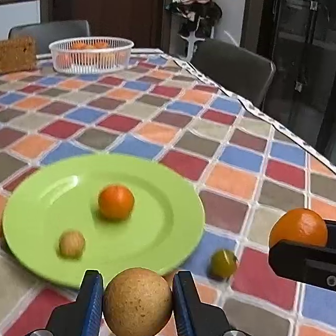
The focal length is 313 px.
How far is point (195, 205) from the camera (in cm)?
34.6
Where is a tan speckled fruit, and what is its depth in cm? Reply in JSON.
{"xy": [137, 303], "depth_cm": 10.6}
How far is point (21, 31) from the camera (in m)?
1.12
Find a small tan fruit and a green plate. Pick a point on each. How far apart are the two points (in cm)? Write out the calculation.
Small tan fruit: pixel (72, 244), depth ≈ 28.4 cm
Green plate: pixel (166, 245), depth ≈ 30.2 cm
Difference across the image ≈ 8.9 cm
Depth difference = 30.2 - 28.4 = 1.8 cm
Straight-line distance = √(difference across the image² + depth difference²) = √(8.9² + 1.8²) = 9.1 cm
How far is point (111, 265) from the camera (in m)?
0.28
